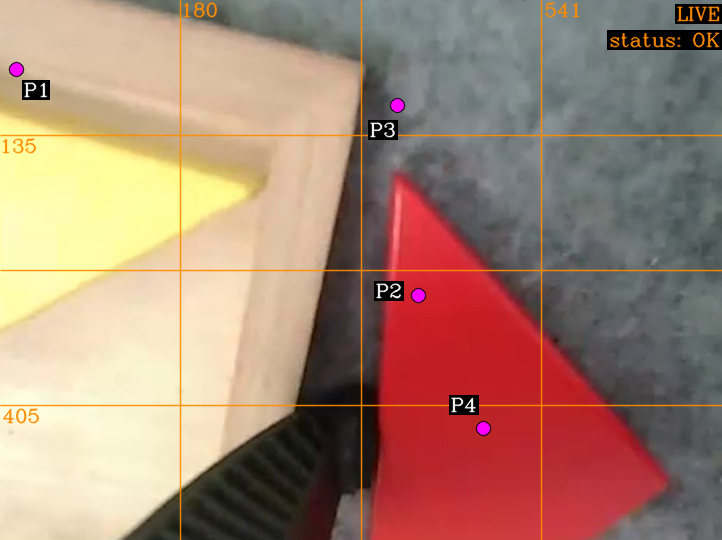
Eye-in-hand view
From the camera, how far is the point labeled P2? 4.1 in
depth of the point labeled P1 3.7 in
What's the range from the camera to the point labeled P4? 4.4 in
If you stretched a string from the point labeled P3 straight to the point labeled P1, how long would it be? 2.0 in
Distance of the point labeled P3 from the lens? 3.9 in
